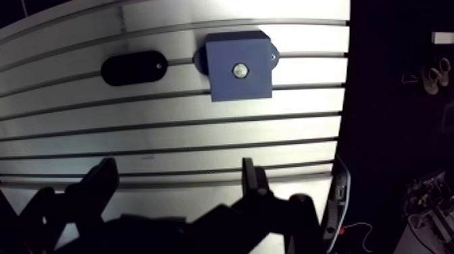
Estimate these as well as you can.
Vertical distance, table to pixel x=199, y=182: 0.0 cm
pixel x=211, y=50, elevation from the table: 7.0 cm
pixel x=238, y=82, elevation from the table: 7.1 cm
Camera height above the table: 36.0 cm
